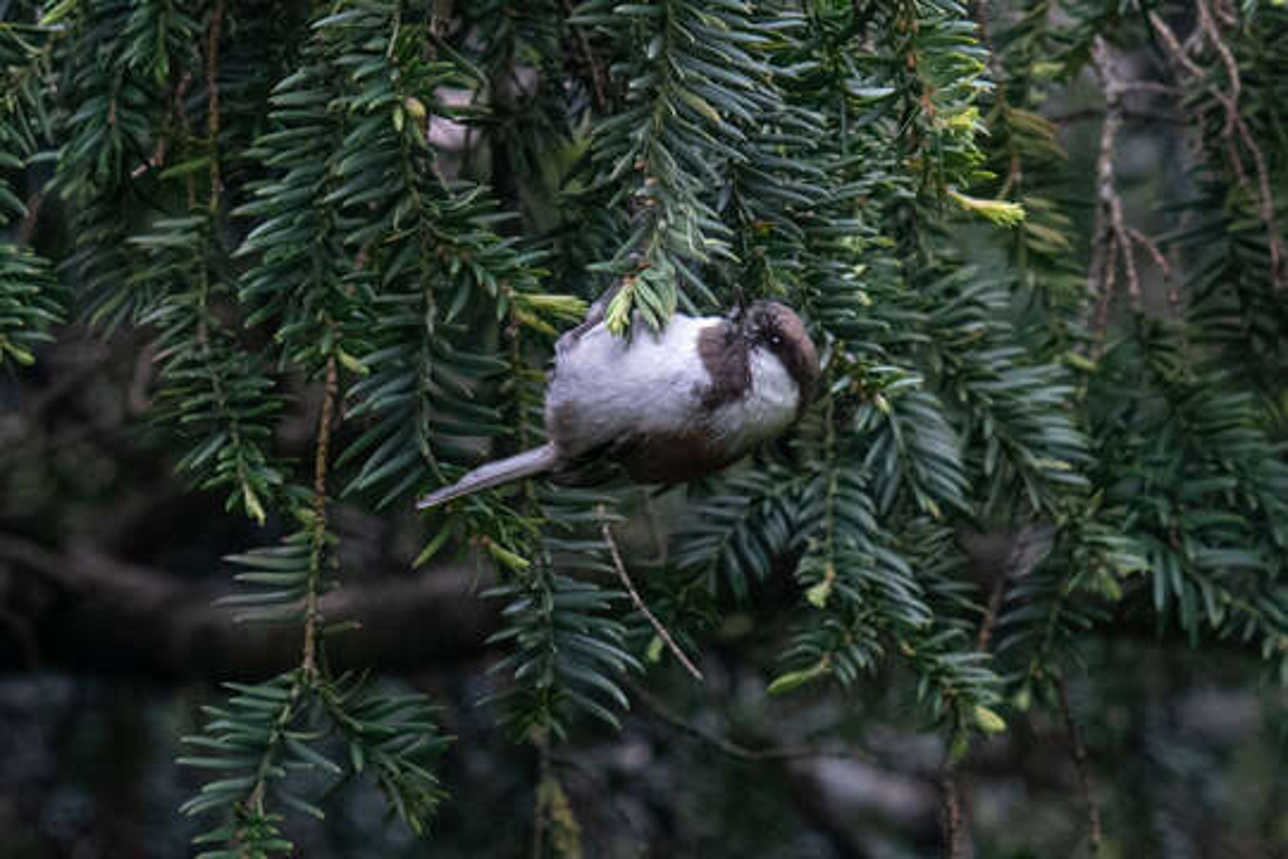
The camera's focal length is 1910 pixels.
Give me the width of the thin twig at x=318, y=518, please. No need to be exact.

3 mm

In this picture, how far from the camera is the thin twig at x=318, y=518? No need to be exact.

526 mm

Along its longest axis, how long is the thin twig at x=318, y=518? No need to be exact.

88 mm

